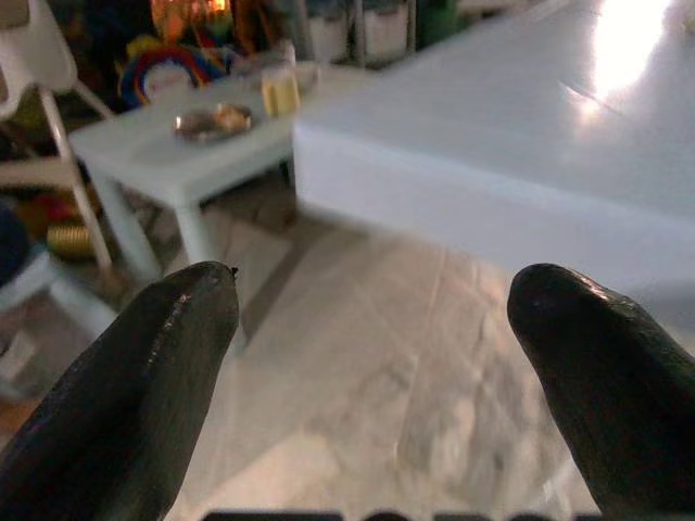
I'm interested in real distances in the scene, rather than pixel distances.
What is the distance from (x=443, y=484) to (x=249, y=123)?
2.740 ft

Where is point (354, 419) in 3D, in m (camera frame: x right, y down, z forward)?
(0.011, 0.329, 0.916)

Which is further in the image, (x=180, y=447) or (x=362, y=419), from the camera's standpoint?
(x=362, y=419)

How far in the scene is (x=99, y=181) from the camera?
1083 millimetres

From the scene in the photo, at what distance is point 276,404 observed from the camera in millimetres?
955

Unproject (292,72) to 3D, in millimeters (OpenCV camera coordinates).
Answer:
(-134, -444, 1044)

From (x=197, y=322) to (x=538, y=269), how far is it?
0.237 ft

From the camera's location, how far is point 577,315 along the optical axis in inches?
3.18

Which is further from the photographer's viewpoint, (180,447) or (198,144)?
(198,144)

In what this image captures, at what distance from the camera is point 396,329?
3.582 ft

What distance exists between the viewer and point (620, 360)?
69 mm

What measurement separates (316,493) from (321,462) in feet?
0.18

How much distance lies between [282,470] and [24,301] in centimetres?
62.1

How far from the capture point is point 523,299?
9.9 centimetres

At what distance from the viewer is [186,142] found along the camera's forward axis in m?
0.95

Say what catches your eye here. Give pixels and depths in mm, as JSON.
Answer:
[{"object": "floor", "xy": [358, 380], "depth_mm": 986}]

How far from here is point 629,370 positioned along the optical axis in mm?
67

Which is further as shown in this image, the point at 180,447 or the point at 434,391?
the point at 434,391
